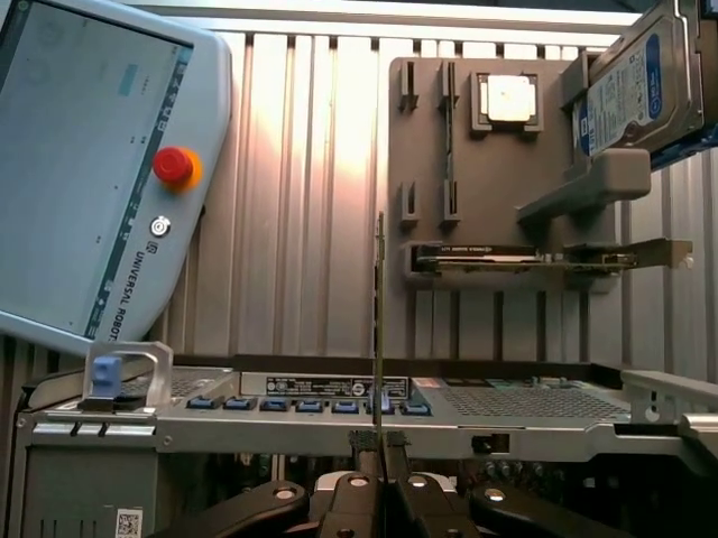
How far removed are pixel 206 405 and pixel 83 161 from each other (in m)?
0.259

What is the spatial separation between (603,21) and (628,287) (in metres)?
0.259

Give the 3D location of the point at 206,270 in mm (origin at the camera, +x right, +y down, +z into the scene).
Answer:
(-136, -3, 398)

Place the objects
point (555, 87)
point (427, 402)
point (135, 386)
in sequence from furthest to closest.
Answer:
1. point (555, 87)
2. point (135, 386)
3. point (427, 402)

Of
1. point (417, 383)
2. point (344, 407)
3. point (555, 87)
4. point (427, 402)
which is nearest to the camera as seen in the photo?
point (344, 407)

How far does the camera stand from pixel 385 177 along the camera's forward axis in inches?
16.03

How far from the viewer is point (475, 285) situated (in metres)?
0.400

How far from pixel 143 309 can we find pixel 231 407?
16.0 cm

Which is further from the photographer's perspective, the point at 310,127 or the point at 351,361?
the point at 310,127

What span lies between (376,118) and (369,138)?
0.021m

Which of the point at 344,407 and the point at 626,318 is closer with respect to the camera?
the point at 344,407

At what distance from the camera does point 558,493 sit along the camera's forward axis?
1.218 ft

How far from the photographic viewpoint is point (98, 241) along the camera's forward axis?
369mm

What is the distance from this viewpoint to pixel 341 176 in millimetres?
407

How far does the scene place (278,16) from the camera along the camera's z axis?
41.9 centimetres

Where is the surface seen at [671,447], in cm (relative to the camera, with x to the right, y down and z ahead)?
(17.5, 9.7, 24.4)

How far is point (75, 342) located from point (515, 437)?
34.0cm

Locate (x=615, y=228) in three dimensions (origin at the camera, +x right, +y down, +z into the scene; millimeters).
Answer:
(237, -43, 403)

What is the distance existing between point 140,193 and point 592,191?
0.343m

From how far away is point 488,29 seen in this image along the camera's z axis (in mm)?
423

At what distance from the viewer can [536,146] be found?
1.332ft

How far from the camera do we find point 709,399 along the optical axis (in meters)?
0.256

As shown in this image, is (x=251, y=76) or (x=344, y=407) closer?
(x=344, y=407)
